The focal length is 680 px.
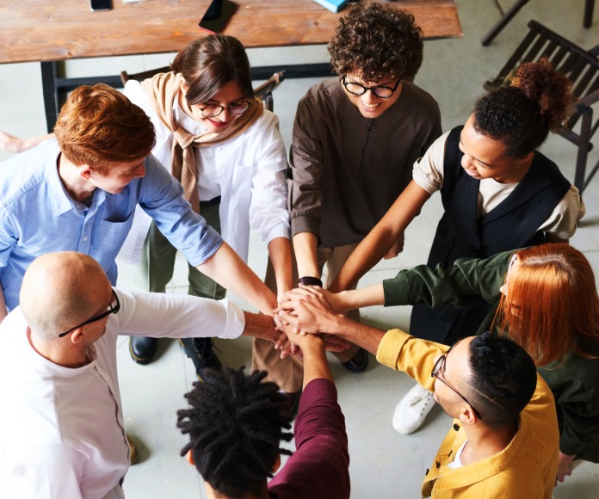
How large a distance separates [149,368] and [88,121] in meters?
1.50

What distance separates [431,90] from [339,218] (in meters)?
1.97

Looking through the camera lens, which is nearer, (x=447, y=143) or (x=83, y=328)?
(x=83, y=328)

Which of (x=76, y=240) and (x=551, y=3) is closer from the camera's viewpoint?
(x=76, y=240)

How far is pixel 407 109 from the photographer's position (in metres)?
2.31

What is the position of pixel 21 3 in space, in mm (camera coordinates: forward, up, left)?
(3248, 1178, 1330)

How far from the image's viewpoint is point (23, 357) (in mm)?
1664

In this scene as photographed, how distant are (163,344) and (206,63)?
146cm

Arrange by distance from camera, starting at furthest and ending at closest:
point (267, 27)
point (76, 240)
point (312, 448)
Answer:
point (267, 27), point (76, 240), point (312, 448)

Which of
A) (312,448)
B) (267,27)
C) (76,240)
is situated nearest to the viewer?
(312,448)

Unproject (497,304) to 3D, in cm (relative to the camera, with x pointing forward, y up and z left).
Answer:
(211, -17, -61)

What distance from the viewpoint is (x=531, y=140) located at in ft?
6.32

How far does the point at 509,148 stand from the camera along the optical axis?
6.33 ft

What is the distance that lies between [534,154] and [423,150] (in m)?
0.45

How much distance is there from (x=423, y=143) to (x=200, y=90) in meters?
0.81

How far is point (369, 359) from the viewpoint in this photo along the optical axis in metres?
3.08

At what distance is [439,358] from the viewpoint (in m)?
1.84

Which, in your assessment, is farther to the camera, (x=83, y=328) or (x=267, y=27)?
(x=267, y=27)

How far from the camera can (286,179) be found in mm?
2408

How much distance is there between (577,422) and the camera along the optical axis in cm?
203

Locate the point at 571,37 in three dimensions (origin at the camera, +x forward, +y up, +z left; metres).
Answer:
(4.61, 1.44, -1.84)

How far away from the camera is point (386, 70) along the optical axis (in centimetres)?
210

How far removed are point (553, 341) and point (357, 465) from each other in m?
1.22
